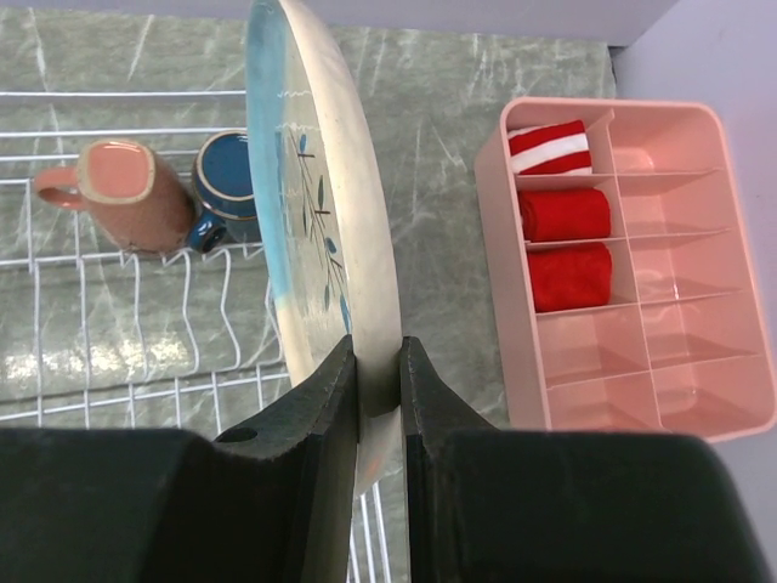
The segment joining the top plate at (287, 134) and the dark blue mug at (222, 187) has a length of 8.7 cm.
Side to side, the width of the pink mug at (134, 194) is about 8.3 cm.
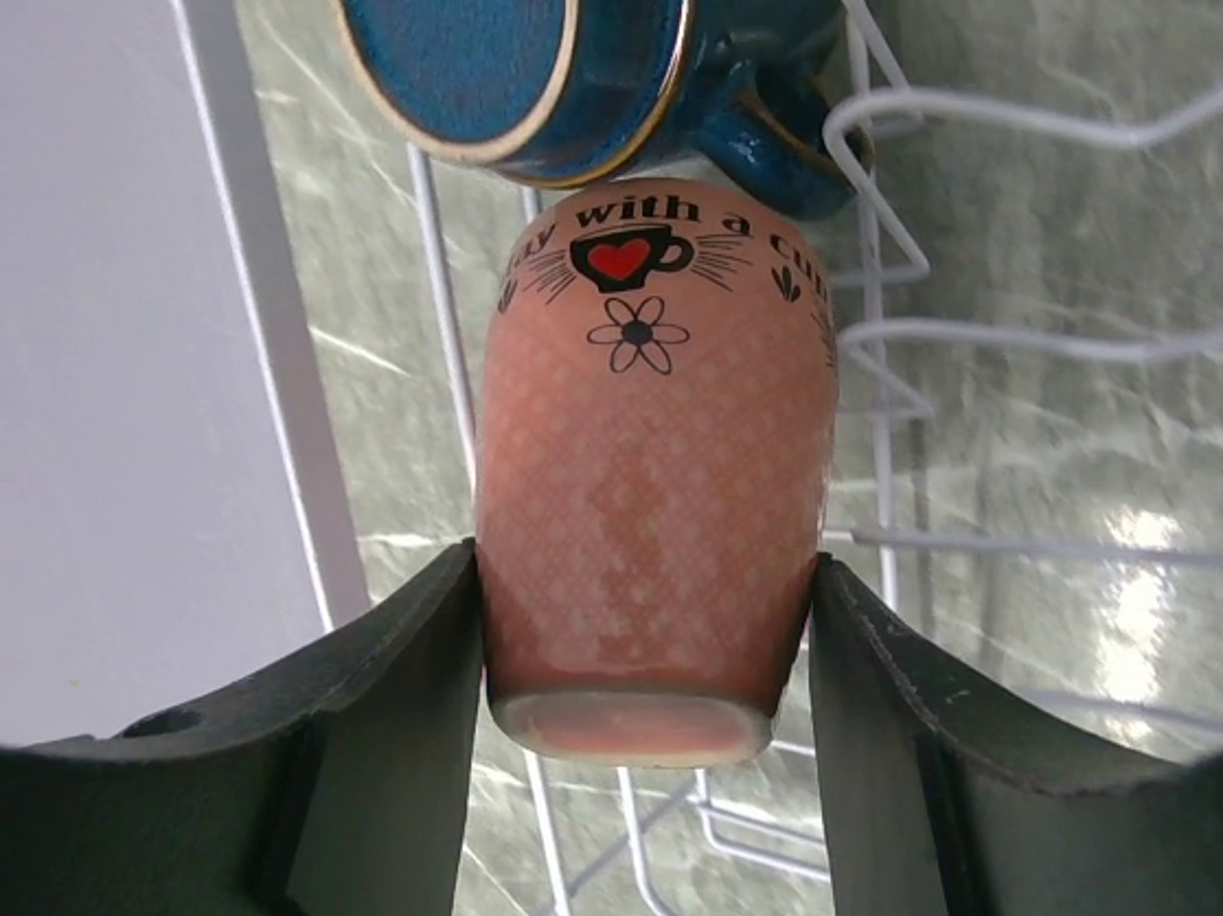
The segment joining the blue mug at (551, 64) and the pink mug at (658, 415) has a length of 5.2 cm.
